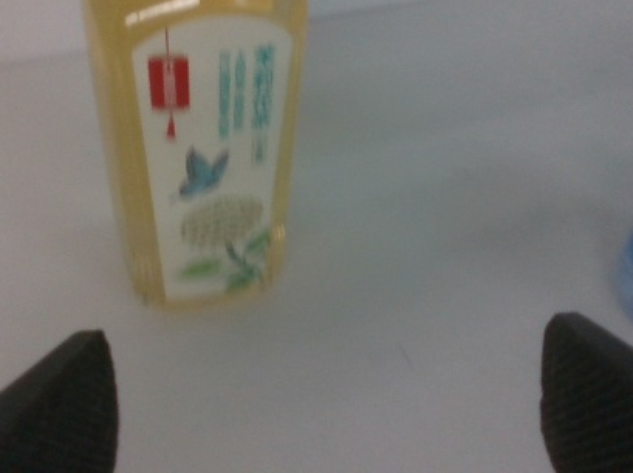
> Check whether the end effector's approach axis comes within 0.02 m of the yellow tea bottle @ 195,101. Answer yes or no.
No
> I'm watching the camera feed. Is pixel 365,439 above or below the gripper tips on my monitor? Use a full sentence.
Pixel 365,439 appears below the gripper tips in the photo.
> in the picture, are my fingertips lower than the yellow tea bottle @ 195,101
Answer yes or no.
Yes.
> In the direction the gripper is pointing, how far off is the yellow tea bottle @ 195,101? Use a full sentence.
Along the gripper's pointing direction, the yellow tea bottle @ 195,101 lies ahead of the fingertips by 0.093 m.
